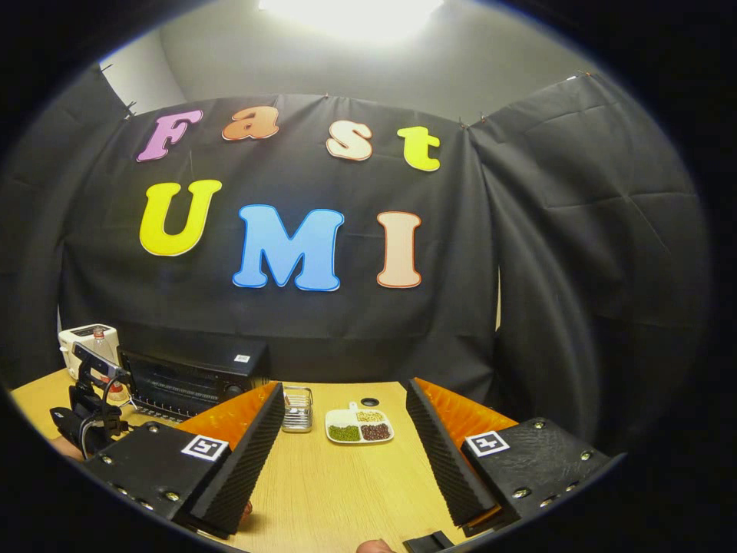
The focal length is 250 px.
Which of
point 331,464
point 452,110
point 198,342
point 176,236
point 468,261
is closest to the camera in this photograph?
point 331,464

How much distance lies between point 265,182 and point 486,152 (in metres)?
0.954

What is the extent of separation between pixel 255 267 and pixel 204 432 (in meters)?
0.706

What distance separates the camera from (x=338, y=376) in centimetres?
75.2

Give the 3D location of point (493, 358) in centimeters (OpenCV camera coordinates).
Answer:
(50.3, 35.9, 84.0)

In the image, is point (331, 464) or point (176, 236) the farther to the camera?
point (176, 236)

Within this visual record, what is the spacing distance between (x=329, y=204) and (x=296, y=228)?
14.3cm

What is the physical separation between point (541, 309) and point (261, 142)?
1.179 meters

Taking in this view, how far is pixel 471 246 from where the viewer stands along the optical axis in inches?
34.65

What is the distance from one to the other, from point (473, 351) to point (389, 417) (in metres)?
0.468

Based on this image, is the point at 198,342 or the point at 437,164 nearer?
the point at 198,342

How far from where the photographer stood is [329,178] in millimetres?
782

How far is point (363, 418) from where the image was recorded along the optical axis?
1.648ft

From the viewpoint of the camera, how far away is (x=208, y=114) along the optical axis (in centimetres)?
66.7

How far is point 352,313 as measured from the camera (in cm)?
77.5

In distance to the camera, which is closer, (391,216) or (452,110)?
(391,216)

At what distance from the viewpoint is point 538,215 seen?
70.4 centimetres

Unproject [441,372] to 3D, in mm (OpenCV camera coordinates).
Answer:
(274, 392, 816)

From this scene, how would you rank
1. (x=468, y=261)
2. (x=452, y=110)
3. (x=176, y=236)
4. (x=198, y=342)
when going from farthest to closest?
(x=452, y=110), (x=468, y=261), (x=176, y=236), (x=198, y=342)

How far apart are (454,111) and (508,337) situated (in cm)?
138.6

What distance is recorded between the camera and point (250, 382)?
384 mm

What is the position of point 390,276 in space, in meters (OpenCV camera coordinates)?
(0.073, -0.001, 0.810)

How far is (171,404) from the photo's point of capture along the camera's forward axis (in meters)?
0.365
